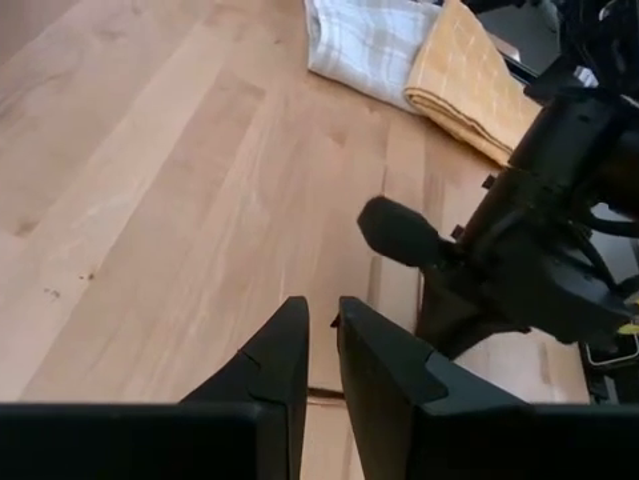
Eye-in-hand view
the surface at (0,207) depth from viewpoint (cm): 26
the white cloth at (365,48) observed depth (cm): 52
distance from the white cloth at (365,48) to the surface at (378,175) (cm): 17
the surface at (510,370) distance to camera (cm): 39
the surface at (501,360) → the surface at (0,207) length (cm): 40
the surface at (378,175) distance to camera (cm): 45
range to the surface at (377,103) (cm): 52
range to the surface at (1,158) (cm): 27
